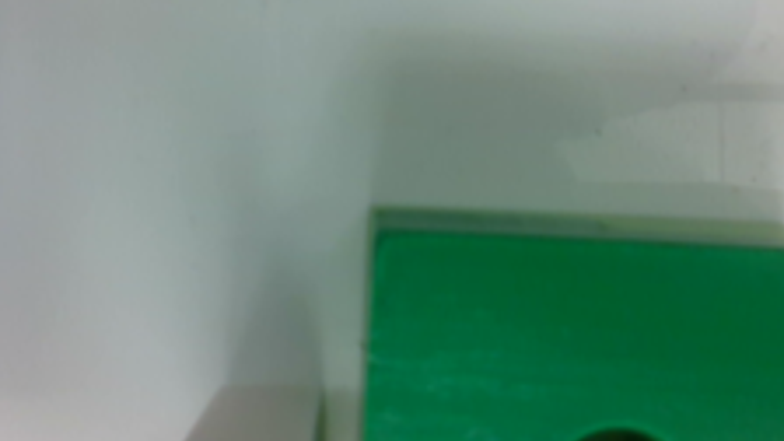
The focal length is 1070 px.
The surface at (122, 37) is 0.0 centimetres above the table.
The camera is 14.7 centimetres above the table.
